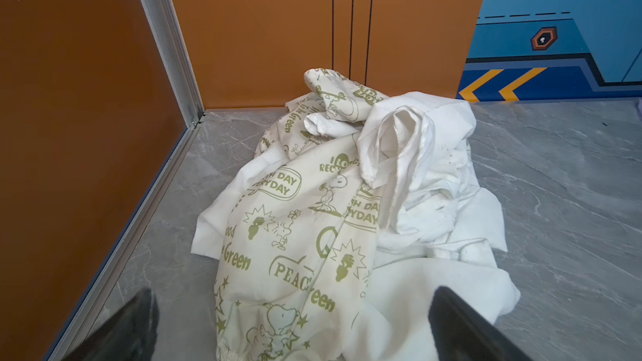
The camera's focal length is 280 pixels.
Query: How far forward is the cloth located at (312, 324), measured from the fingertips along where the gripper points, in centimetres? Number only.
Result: 9.3
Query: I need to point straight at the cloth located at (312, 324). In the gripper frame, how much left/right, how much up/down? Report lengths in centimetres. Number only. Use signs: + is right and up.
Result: (1.5, -15.7)
